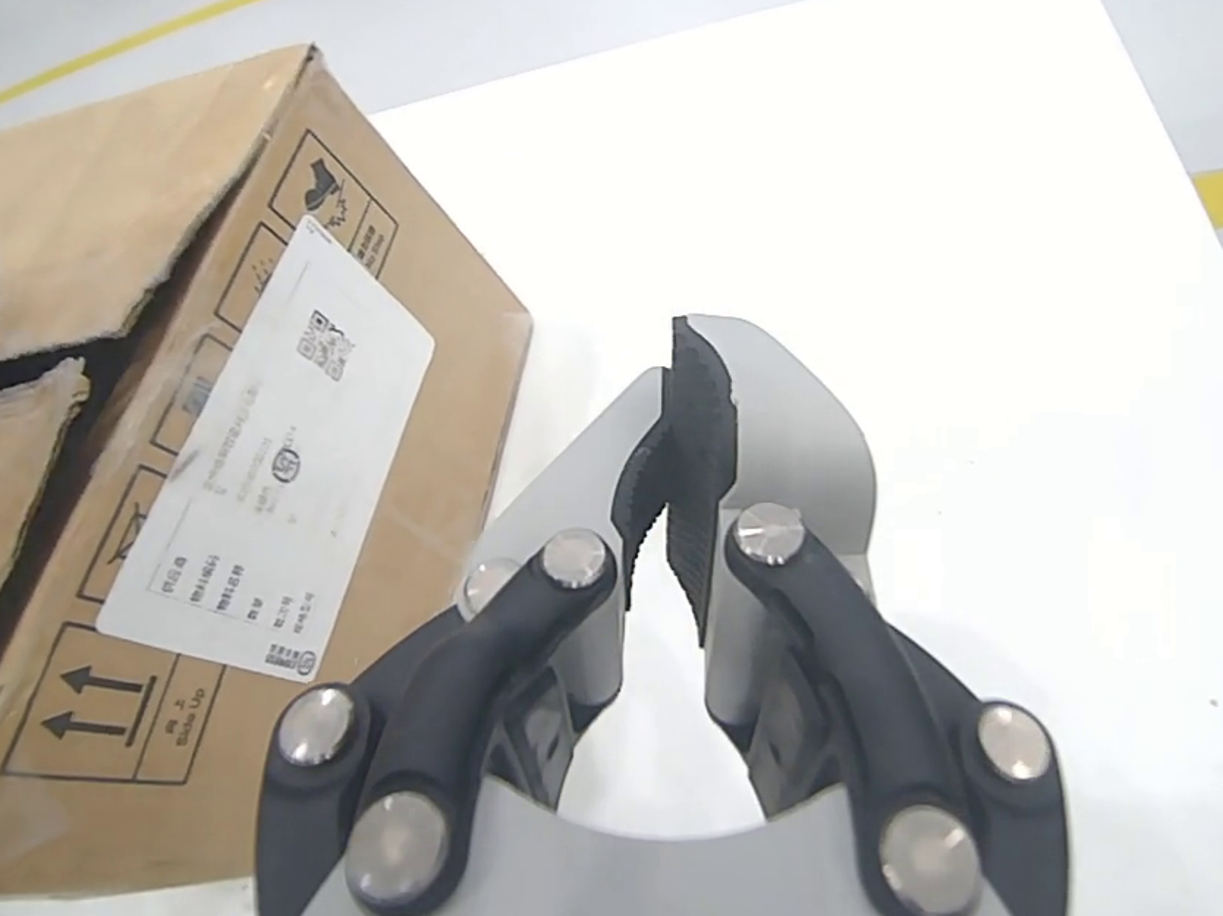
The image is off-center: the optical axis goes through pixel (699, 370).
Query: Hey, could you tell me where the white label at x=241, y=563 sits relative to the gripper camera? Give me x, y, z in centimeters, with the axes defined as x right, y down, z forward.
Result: (-12.6, 5.5, 20.2)
